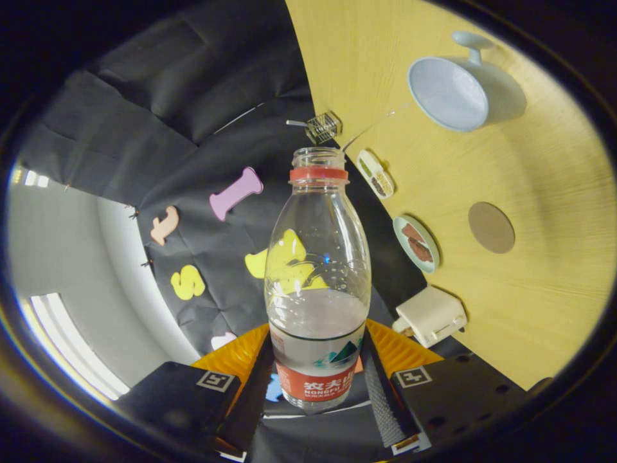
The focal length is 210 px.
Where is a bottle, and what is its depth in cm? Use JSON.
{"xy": [317, 262], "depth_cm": 9.6}
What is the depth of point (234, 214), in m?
0.927
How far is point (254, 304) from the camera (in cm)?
91.3
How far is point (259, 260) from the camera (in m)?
0.898
